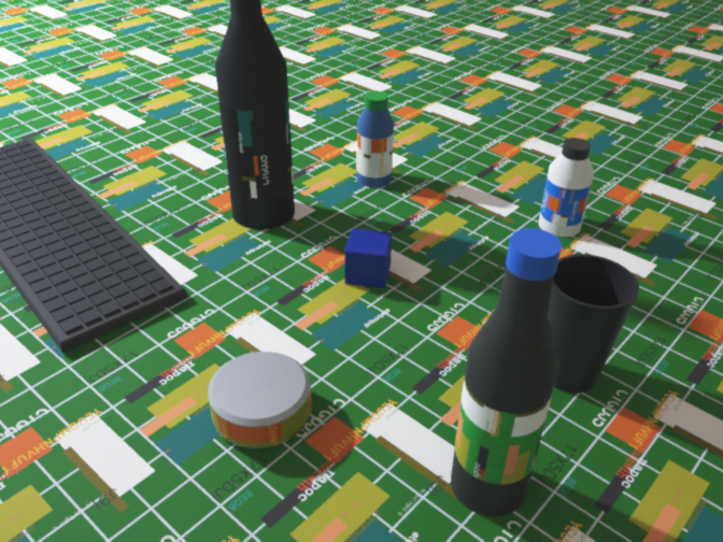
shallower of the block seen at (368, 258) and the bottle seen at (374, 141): the block
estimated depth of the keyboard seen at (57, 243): 30.6 inches
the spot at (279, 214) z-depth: 32.7 inches
